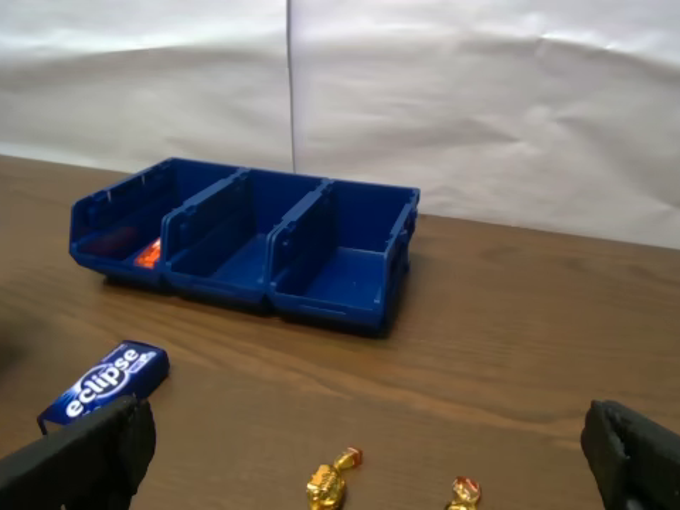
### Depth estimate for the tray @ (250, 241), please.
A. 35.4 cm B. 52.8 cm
B

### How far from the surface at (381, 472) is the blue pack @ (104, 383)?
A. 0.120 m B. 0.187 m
B

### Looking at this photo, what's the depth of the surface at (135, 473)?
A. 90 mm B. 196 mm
A

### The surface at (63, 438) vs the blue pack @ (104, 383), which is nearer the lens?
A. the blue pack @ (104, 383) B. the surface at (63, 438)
B

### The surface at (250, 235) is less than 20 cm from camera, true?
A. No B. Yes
A

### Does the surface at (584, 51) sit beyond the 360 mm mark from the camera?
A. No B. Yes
B

